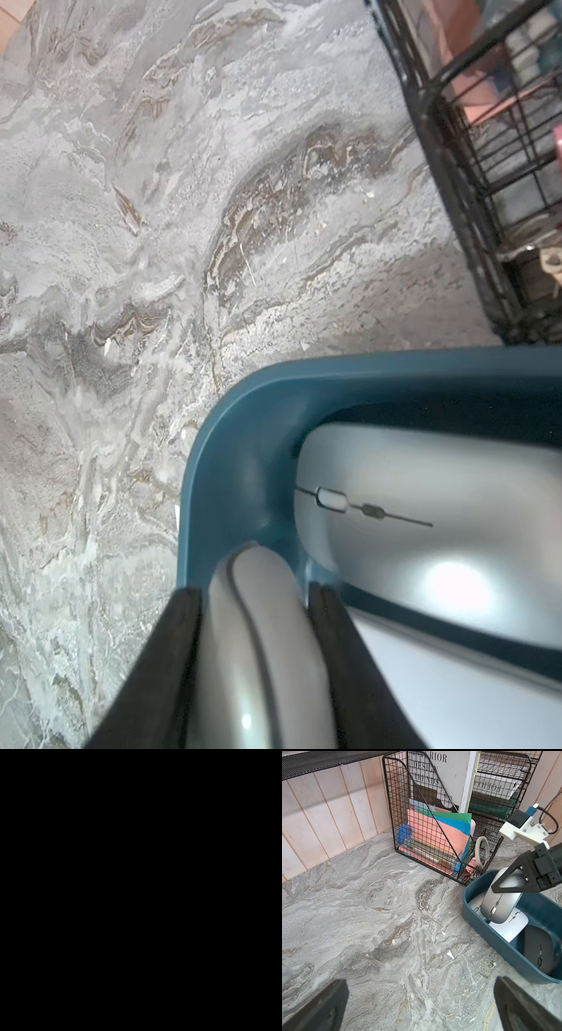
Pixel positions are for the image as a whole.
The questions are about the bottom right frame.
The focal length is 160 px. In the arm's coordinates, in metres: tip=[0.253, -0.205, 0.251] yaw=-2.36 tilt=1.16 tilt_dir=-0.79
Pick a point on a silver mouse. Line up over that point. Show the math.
Silver mouse: at (500, 903)
Going straight down, the gripper lands at: (423, 1015)
Gap right in the picture ≈ 0.161 m
Gap up in the picture ≈ 0.168 m
Picture right, in the arm's axes = (cos(yaw), sin(yaw)) = (cos(-2.36), sin(-2.36)) = (-0.710, -0.704)
Picture up, in the arm's axes = (-sin(yaw), cos(yaw)) = (0.704, -0.710)
Move = gap right · picture right + gap up · picture up = 0.161 · (-0.710, -0.704) + 0.168 · (0.704, -0.710) = (0.004, -0.233) m
New position = tip + move = (0.253, -0.205) + (0.004, -0.233) = (0.257, -0.438) m
Distance to move = √(0.004² + (-0.233)²) = 0.233 m
Lined up before moving (within 0.02 m)? 0.233 ≥ 0.02, so no
